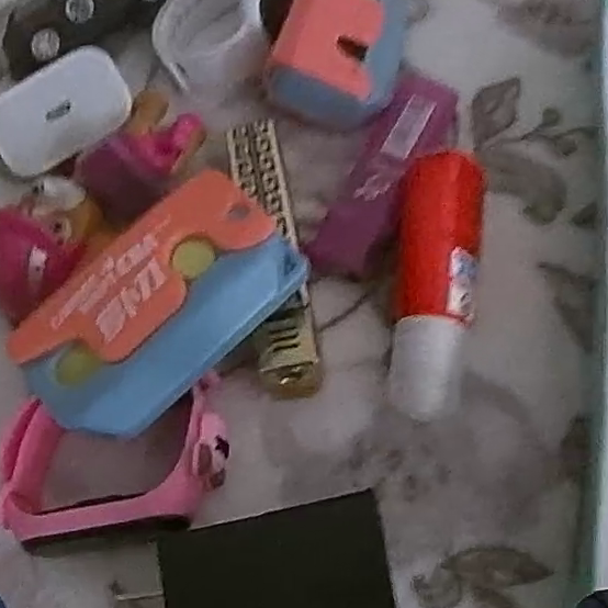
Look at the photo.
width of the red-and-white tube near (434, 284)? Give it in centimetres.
2.1 cm

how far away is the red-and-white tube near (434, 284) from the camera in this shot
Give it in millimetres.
166 mm

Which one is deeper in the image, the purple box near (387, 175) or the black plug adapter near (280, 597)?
the purple box

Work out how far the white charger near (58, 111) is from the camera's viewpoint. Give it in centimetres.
17.9 cm

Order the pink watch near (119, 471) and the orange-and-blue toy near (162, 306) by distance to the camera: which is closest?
the orange-and-blue toy

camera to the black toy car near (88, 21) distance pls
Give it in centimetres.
20.5 cm

